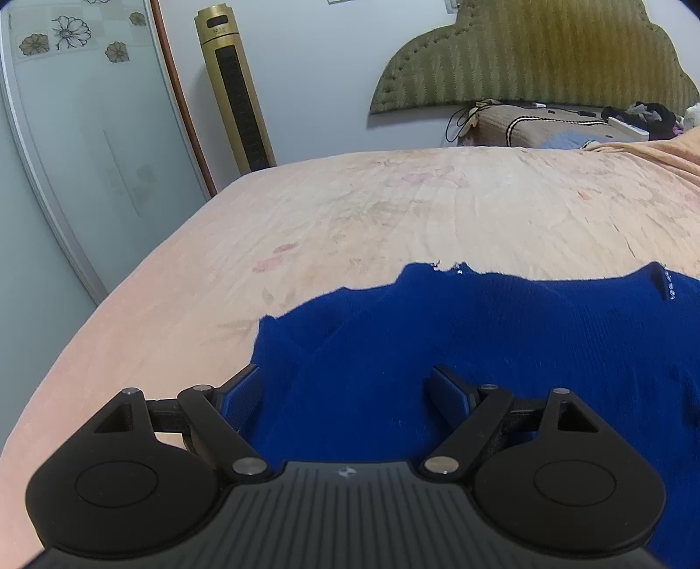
> From the camera's point of view, is pixel <493, 400> or the gold tower fan at <236, 87> farther away?
I think the gold tower fan at <236, 87>.
> From the camera's point of view, is the pink floral bedsheet at <393, 210> or pixel <241, 181> farther away?
I think pixel <241, 181>.
> From the camera's point of view, is the small blue knit sweater at <481, 350> or pixel <256, 314> farther away?
I think pixel <256, 314>.
> From the camera's point of view, is pixel <216, 398> or pixel <426, 539> farther away?
I think pixel <216, 398>.
> From the camera's point of view, is pixel <176, 93> or pixel <285, 529> farther away?
I think pixel <176, 93>.
